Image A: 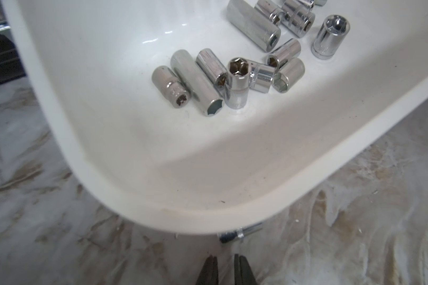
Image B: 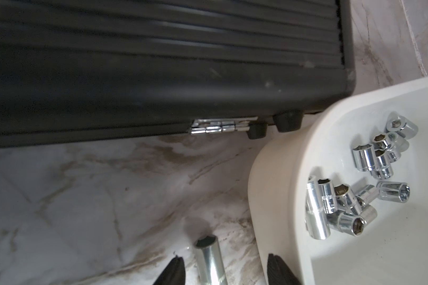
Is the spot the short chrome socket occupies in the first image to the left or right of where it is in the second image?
left
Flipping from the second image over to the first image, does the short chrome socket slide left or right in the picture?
left
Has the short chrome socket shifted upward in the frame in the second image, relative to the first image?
no
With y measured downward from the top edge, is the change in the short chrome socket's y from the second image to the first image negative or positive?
negative
